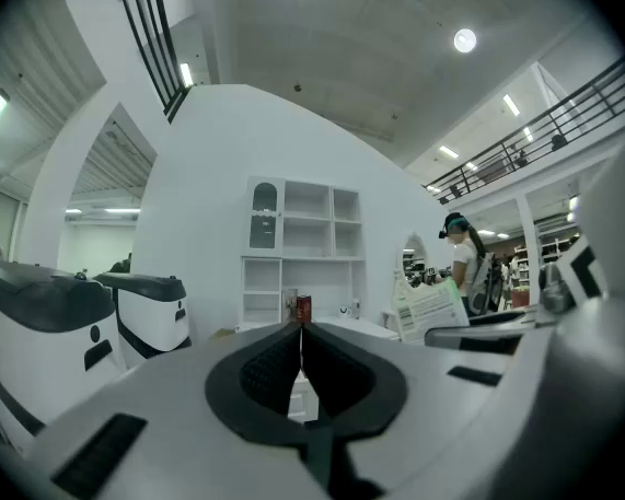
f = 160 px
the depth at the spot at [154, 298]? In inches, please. about 25.9 inches
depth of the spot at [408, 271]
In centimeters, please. about 183.9 centimeters
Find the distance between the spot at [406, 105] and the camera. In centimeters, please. about 382.8 centimeters
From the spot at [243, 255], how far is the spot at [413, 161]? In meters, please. about 6.958 meters
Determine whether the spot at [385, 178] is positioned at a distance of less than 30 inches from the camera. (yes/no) no
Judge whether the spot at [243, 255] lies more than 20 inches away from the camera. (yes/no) yes
